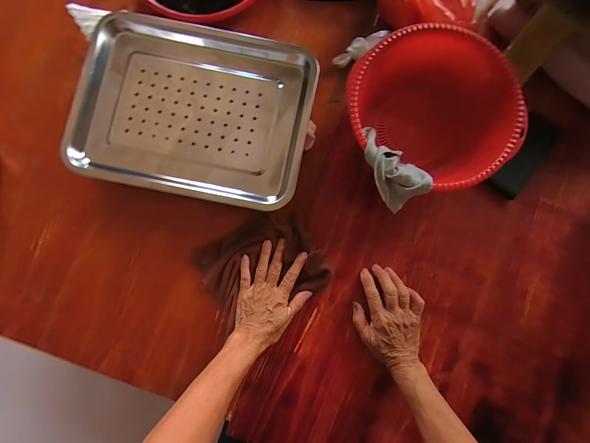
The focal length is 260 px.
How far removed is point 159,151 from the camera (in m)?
0.396

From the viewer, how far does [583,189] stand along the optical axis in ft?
1.421

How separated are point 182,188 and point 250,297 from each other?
7.85 inches

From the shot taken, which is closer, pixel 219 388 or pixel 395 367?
pixel 219 388

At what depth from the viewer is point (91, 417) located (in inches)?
61.97

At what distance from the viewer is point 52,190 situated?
0.426 m

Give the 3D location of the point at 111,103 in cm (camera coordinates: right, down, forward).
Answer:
(-28.6, -18.3, 40.1)

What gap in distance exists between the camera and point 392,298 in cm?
38.0

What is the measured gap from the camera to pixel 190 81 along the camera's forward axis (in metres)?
0.408

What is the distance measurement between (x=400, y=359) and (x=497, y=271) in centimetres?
22.3

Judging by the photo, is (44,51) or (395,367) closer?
(395,367)

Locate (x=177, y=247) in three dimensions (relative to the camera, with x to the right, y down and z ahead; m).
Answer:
(-0.189, 0.041, 0.414)

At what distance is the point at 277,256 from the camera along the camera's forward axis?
0.408 m

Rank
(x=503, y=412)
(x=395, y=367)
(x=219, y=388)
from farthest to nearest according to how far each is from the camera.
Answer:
1. (x=503, y=412)
2. (x=395, y=367)
3. (x=219, y=388)

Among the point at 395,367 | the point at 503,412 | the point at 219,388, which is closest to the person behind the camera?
the point at 219,388

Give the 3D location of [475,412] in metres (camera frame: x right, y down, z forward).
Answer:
(0.289, 0.306, 0.414)

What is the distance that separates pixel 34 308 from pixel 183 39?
1.610ft

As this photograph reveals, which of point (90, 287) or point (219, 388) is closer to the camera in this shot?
point (219, 388)

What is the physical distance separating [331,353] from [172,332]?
25.6 cm

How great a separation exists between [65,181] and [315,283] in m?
0.448

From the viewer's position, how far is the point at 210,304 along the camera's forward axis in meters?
0.411

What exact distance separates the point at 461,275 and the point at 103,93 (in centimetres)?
64.2

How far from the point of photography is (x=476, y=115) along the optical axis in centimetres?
39.5
